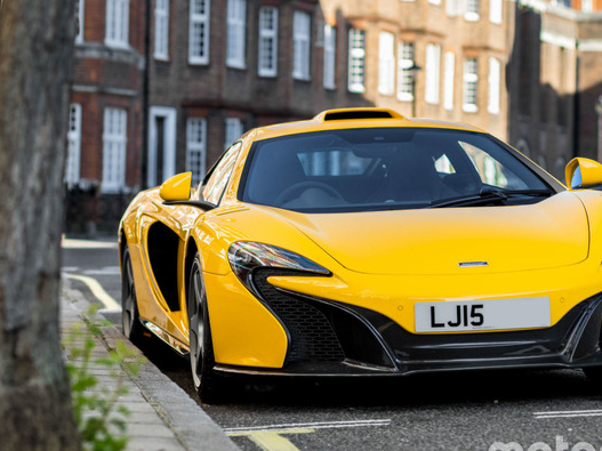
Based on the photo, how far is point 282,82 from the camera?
46412 mm

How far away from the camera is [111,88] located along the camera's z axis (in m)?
38.1

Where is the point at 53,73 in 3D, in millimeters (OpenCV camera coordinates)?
(-699, -429, 3938)

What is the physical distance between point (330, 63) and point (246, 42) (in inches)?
210

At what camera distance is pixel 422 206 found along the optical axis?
7172 millimetres

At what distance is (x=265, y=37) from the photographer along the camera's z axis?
4600cm

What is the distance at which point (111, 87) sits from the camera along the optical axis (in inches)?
1500

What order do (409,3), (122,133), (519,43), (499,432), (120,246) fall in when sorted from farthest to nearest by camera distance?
(519,43) → (409,3) → (122,133) → (120,246) → (499,432)

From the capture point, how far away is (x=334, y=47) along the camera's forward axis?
163ft

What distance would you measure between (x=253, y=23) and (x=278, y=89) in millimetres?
2520

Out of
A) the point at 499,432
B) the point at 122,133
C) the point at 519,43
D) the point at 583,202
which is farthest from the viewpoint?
the point at 519,43

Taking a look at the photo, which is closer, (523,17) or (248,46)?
(248,46)

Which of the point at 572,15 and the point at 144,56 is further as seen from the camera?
the point at 572,15

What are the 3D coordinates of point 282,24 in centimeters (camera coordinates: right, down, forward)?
(-60, -659, 4598)

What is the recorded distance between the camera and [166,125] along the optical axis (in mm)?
42318

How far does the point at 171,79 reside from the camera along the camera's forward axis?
139 feet

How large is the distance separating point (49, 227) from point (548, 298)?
9.99 ft

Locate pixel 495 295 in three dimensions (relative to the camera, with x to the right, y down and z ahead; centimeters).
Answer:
(86, 31, 630)

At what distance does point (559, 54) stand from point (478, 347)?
66.7 m

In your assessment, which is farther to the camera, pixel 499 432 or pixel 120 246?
pixel 120 246

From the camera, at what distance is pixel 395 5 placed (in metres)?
53.0

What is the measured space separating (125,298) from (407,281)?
12.2 feet

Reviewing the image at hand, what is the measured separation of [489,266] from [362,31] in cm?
4565
